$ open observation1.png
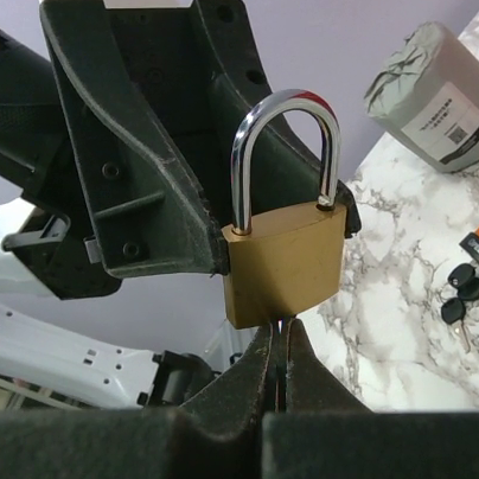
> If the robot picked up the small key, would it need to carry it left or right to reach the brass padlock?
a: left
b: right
a: left
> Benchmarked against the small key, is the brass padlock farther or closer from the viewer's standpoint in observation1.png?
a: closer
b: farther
a: closer
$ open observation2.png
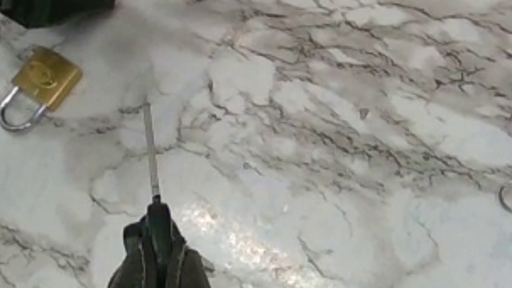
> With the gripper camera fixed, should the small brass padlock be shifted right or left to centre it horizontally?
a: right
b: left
a: right
